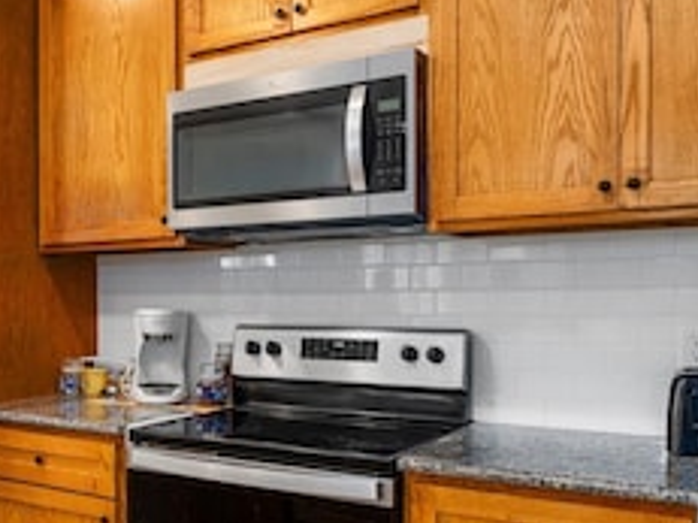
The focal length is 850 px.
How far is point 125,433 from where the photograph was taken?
7.16 feet

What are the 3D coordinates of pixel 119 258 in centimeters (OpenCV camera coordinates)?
(-83, -1, 300)

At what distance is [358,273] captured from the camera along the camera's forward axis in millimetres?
2597

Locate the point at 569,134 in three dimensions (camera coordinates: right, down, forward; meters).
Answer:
(0.46, -0.27, 2.09)

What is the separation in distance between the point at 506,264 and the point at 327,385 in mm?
588

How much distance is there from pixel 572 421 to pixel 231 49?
4.47 feet

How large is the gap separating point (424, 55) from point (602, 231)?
0.62 m

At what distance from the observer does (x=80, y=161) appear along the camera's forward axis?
105 inches

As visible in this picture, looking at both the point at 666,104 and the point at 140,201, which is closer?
the point at 666,104

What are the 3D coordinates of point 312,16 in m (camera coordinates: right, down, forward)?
(-0.12, -0.63, 2.37)

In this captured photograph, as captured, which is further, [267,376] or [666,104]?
[267,376]

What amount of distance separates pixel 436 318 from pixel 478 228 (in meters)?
0.40

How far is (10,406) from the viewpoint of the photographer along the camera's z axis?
252 centimetres

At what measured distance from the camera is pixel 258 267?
274cm

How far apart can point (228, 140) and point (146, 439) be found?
33.1 inches

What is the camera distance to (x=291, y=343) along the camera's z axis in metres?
2.58

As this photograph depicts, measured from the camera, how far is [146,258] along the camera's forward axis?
116 inches

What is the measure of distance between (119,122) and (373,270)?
0.90m

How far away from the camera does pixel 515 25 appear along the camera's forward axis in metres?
2.16

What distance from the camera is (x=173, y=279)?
9.43 ft

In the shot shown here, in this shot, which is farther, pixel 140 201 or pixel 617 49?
pixel 140 201
